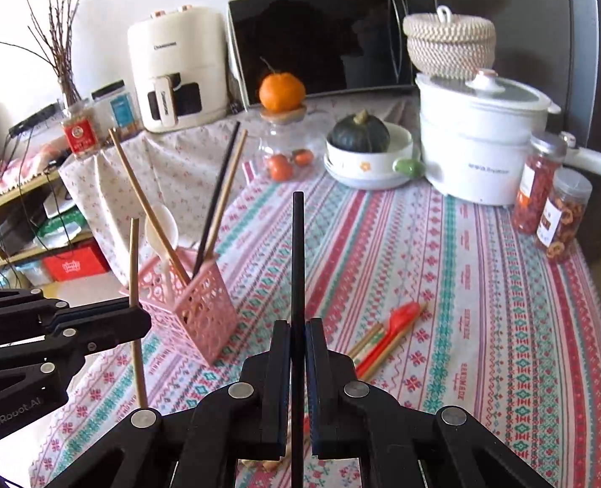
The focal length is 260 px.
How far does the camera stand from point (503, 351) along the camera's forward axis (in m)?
0.26

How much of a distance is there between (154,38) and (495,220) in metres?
0.77

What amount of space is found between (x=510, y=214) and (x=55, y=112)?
4.279 feet

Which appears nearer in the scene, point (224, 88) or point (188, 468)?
point (188, 468)

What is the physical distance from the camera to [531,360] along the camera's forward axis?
0.788 feet

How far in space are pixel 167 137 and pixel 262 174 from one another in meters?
0.28

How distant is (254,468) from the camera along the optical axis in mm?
212

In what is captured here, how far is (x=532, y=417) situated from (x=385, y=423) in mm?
261

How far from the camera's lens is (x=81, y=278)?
92.9 centimetres

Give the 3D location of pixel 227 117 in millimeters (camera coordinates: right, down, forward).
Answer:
(-177, -308, 694)

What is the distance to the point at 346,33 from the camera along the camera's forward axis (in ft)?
1.79

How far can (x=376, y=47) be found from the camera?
575mm

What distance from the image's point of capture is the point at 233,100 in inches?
27.90

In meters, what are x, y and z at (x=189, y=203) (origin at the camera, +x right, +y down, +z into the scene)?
(-0.293, -0.107, 0.776)

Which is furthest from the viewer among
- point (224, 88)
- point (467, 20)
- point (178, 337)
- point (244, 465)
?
point (224, 88)

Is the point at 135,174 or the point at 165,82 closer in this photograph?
the point at 165,82

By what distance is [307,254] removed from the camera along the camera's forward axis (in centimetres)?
41.9
